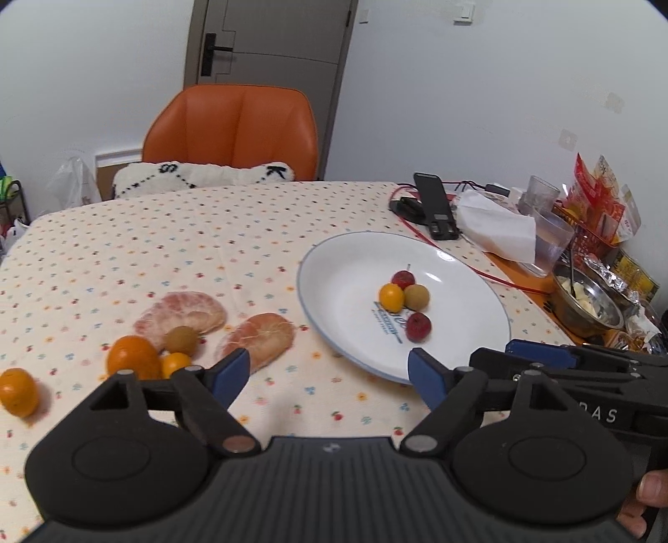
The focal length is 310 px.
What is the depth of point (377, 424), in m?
0.205
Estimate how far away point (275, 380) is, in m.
0.222
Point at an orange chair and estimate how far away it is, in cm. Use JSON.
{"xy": [234, 125], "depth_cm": 73.2}
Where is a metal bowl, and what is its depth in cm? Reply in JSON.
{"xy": [588, 300], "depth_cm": 36.6}
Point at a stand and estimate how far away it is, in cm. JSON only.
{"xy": [436, 205], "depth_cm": 47.1}
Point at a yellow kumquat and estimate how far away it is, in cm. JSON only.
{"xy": [392, 296], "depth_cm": 29.0}
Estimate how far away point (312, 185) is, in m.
0.547
